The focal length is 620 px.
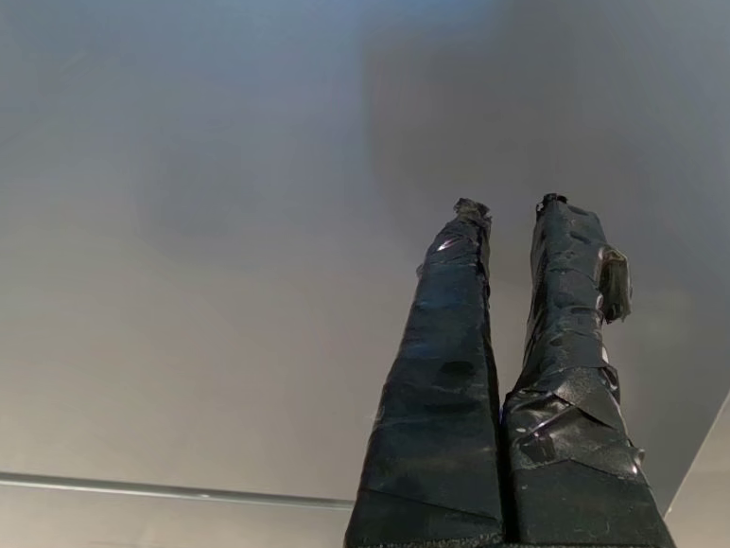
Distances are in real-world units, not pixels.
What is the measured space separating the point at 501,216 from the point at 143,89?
0.118m

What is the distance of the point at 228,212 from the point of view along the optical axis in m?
0.221

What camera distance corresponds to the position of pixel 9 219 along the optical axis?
241mm

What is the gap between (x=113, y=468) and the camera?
1.266 ft

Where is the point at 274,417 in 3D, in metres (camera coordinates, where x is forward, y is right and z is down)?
(0.317, -0.045, 0.073)

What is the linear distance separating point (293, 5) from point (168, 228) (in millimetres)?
100

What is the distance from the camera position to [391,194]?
204 mm

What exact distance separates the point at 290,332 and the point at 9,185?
4.52 inches

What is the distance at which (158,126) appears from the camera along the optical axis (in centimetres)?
20.0

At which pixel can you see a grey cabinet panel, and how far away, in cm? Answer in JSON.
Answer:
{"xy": [195, 214], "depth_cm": 22.5}

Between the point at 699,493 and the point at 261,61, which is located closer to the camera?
the point at 261,61

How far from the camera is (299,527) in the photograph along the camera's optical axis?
0.419 m

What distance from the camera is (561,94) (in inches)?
6.69

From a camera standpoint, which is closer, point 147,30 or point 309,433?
point 147,30

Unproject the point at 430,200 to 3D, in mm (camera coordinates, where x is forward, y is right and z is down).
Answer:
(203, 22, -24)

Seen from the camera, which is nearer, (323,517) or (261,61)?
(261,61)

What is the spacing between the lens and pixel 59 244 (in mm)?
247

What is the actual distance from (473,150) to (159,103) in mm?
97
